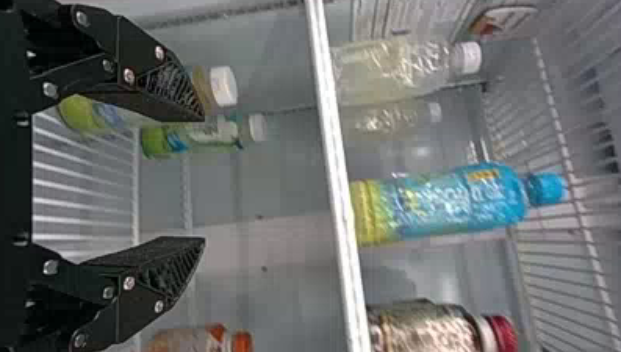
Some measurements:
Query: What's the camera's distance to the spot at pixel (x=585, y=119), in millimeters? Answer in JSON.
Result: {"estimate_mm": 399}
Query: Of the spot at pixel (x=599, y=294) and the spot at pixel (x=169, y=96), which lies nearer to the camera? Answer in JSON.
Result: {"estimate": "spot at pixel (x=169, y=96)"}
Query: I need to know which of the spot at pixel (x=567, y=50) and the spot at pixel (x=0, y=57) is farther from the camera. Answer in JSON.
Result: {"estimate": "spot at pixel (x=567, y=50)"}
Query: what is distance between the spot at pixel (x=158, y=185) and the spot at pixel (x=599, y=294)
Measure in millimeters. Answer in JSON.
Result: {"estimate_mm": 662}
